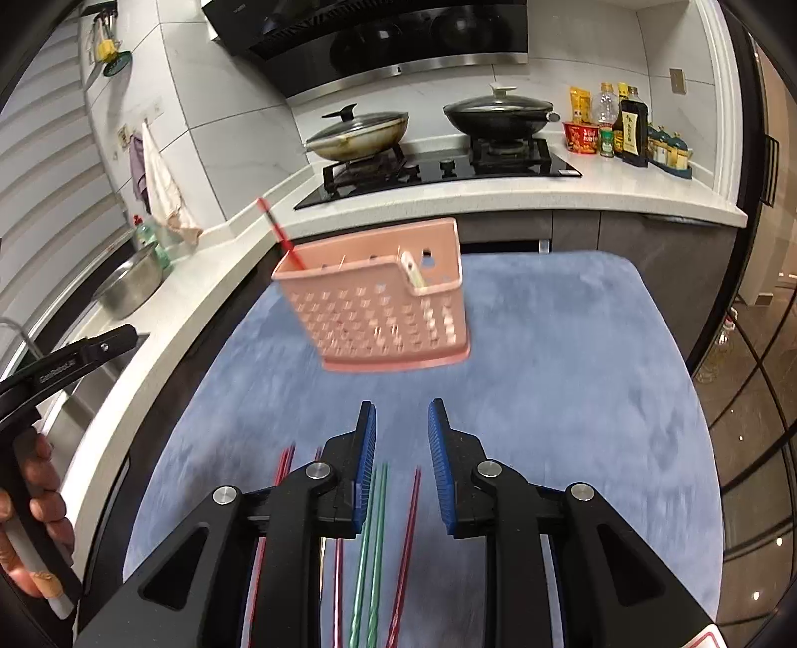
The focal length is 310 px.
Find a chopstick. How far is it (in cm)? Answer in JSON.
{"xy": [402, 590], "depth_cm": 18.7}
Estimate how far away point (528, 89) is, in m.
0.769
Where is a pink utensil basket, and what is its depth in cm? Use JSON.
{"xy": [355, 300], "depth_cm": 29.6}
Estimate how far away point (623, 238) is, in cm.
56.3
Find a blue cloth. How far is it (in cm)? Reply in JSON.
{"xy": [574, 386], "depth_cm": 28.6}
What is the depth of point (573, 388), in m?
0.284
